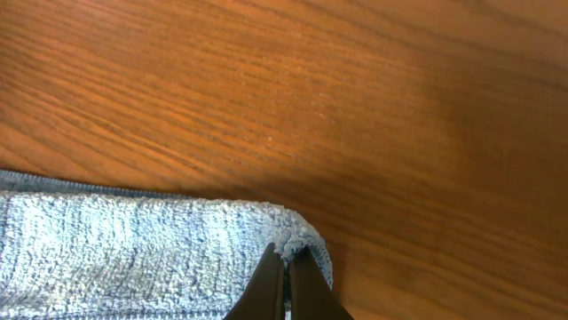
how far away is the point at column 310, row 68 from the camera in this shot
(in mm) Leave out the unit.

175

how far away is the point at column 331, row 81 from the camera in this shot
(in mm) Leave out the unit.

171

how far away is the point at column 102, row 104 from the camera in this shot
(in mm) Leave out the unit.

181

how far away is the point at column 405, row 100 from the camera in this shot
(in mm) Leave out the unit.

165

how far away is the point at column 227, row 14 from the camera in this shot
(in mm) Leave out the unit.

189

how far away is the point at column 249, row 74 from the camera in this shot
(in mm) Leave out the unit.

177

